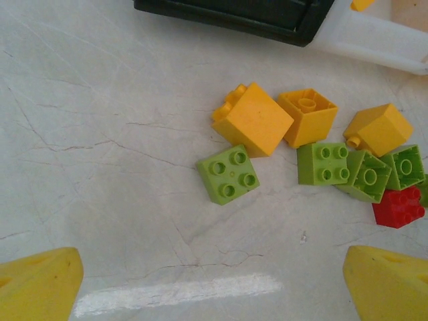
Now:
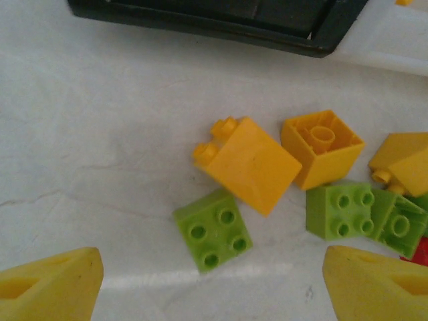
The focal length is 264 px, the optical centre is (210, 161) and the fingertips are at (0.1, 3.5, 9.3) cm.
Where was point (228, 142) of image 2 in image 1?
[240, 100]
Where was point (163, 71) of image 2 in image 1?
[188, 56]
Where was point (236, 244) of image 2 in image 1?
[247, 179]
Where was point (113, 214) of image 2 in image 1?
[150, 161]
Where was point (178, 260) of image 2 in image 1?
[200, 202]
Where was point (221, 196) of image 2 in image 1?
[233, 146]
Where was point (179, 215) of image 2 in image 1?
[202, 160]
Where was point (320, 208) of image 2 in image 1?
[308, 162]
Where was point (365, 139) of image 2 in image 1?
[338, 105]
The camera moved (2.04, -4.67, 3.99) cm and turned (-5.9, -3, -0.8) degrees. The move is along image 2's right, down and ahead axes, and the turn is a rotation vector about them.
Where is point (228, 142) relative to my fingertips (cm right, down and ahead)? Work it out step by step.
Same point in image 1: (240, 100)
Lens distortion: small
Without the rotation = (240, 100) rotated by (5.9, 3, 0.8) degrees = (256, 71)
Parallax in y = 71 - 142 = -71 px
Pixels from centre = 71 - 161 = -90 px
Depth = (focal length * move down - pixels from centre * move ahead) / parallax = (264 * (-4.67) - (-90) * 3.99) / (-71) = (-1232.88 - (-359.1)) / (-71) = -873.78 / (-71) = 12.3 cm
Right of the camera = (x - centre x) * depth / focal length = (228 - 210) * 12.3 / 264 = 0.8 cm
Down from the camera = (y - centre y) * depth / focal length = (142 - 161) * 12.3 / 264 = -0.9 cm
From the fingertips = (right, down, depth) - fingertips = (0.8, -0.9, 12.3) - (0.1, 3.5, 9.3) = (0.7, -4.4, 3.0) cm
Between the fingers? no
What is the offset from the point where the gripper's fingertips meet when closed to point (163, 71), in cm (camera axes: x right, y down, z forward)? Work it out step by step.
Same point in image 1: (188, 56)
Lens distortion: small
Without the rotation = (188, 56) rotated by (5.9, 3, 0.8) degrees = (203, 23)
Parallax in y = 23 - 71 = -48 px
Pixels from centre = 23 - 161 = -138 px
Depth = (focal length * move down - pixels from centre * move ahead) / parallax = (264 * (-4.67) - (-138) * 3.99) / (-48) = (-1232.88 - (-550.62)) / (-48) = -682.26 / (-48) = 14.2 cm
Right of the camera = (x - centre x) * depth / focal length = (163 - 210) * 14.2 / 264 = -2.5 cm
Down from the camera = (y - centre y) * depth / focal length = (71 - 161) * 14.2 / 264 = -4.8 cm
From the fingertips = (right, down, depth) - fingertips = (-2.5, -4.8, 14.2) - (0.1, 3.5, 9.3) = (-2.6, -8.3, 4.9) cm
Between the fingers? no
